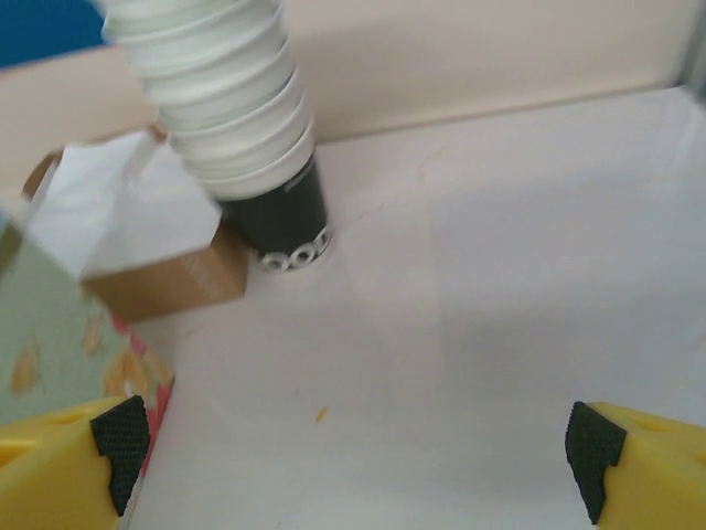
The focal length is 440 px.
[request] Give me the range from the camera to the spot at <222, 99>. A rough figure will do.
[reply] 9 inches
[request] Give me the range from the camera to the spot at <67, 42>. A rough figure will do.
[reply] 16 inches
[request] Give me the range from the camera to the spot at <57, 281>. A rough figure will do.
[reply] 8 inches
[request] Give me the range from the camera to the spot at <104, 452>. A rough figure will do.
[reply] 3 inches
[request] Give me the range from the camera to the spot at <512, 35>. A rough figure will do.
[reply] 16 inches
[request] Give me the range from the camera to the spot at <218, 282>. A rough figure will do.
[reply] 12 inches
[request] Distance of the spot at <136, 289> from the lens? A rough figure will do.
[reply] 12 inches
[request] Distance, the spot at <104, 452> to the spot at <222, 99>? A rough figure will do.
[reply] 7 inches
